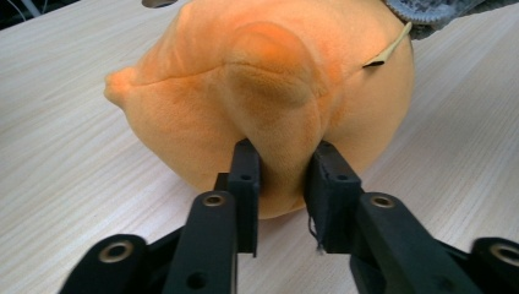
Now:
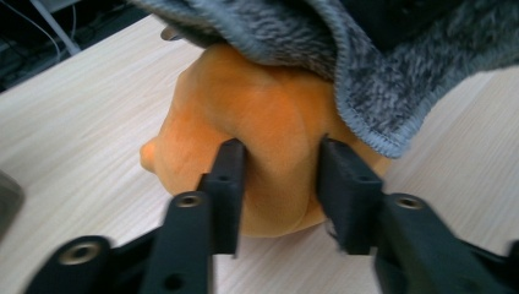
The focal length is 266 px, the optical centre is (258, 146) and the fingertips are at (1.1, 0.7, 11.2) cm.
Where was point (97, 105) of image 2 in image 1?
[65, 67]
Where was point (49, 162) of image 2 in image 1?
[4, 123]
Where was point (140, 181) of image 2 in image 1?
[109, 146]
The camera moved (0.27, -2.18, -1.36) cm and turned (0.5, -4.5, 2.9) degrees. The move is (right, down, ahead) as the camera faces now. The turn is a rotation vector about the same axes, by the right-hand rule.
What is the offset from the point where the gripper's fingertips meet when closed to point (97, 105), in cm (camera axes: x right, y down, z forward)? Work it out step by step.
Match in image 1: (65, 67)
Lens distortion: small
Without the rotation = (65, 67) rotated by (-0.5, 4.5, -2.9) degrees = (92, 82)
Shift in y = 82 - 105 = -23 px
Pixels from centre = 82 - 146 = -64 px
Depth = (focal length × move down - pixels from centre × move ahead) / shift = (266 × (-2.18) - (-64) × (-1.36)) / (-23) = (-579.88 - 87.04) / (-23) = -666.92 / (-23) = 29.0 cm
Right of the camera ≈ -17.7 cm
Down from the camera ≈ -4.4 cm
From the fingertips = (right, down, depth) - fingertips = (-17.7, -4.4, 29.0) - (1.1, 0.7, 11.2) = (-18.8, -5.1, 17.8) cm
Would closing now pinch that exact spot? no
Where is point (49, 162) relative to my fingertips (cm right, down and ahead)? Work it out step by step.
Match in image 1: (4, 123)
Lens distortion: small
Without the rotation = (4, 123) rotated by (-0.5, 4.5, -2.9) degrees = (41, 138)
Shift in y = 138 - 162 = -24 px
Pixels from centre = 138 - 146 = -8 px
Depth = (focal length × move down - pixels from centre × move ahead) / shift = (266 × (-2.18) - (-8) × (-1.36)) / (-24) = (-579.88 - 10.88) / (-24) = -590.76 / (-24) = 24.6 cm
Right of the camera ≈ -19.5 cm
Down from the camera ≈ 1.5 cm
From the fingertips = (right, down, depth) - fingertips = (-19.5, 1.5, 24.6) - (1.1, 0.7, 11.2) = (-20.6, 0.8, 13.4) cm
Would closing now pinch that exact spot? no
